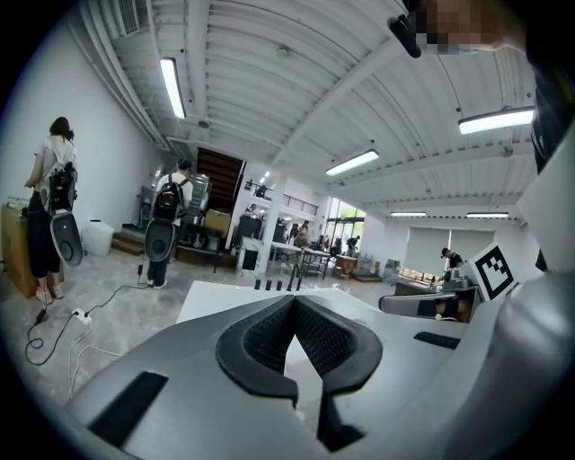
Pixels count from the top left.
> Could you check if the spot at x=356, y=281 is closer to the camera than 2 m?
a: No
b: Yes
a
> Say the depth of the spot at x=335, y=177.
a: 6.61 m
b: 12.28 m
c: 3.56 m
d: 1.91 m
c
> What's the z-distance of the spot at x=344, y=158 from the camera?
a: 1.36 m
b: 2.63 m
b
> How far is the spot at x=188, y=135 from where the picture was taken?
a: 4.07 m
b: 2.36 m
b
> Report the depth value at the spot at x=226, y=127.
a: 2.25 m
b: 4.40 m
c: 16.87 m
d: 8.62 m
a
